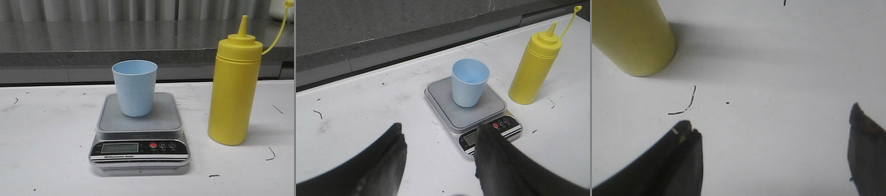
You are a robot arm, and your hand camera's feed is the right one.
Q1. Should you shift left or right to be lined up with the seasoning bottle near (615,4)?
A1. left

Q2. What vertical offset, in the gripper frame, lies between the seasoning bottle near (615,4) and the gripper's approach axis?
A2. up by 2.8 cm

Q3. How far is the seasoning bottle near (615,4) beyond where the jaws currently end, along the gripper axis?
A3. about 10.9 cm

